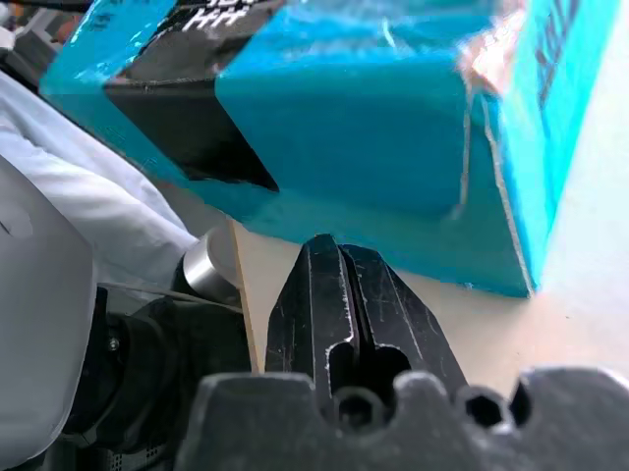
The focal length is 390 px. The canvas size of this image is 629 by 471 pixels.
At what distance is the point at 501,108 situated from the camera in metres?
0.061

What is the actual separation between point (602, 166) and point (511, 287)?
0.171ft

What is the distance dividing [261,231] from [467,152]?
0.440 ft

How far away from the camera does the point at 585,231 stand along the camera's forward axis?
118 millimetres

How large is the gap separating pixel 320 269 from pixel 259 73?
0.131 feet

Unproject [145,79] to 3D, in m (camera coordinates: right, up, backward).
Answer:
(-0.042, 0.040, -0.099)

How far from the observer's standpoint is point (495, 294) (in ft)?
0.403

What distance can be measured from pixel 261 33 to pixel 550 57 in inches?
2.44

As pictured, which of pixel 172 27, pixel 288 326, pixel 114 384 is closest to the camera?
pixel 288 326

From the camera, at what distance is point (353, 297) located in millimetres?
70

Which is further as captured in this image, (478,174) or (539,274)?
(539,274)

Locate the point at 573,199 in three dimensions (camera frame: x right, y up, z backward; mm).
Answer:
(85, 12, -123)

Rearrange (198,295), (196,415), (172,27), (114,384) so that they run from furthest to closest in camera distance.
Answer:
1. (198,295)
2. (114,384)
3. (172,27)
4. (196,415)

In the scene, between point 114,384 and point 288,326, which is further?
point 114,384

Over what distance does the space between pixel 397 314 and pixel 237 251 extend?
14.2 centimetres

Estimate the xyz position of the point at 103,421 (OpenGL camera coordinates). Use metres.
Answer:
(-0.131, -0.119, -0.243)

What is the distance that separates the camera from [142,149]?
13.3cm

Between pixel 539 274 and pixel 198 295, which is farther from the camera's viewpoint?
pixel 198 295

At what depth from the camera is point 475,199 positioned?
0.077 meters

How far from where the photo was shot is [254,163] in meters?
0.108

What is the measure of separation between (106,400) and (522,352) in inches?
9.65

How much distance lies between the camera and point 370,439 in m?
0.044

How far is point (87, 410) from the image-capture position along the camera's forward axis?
0.240m
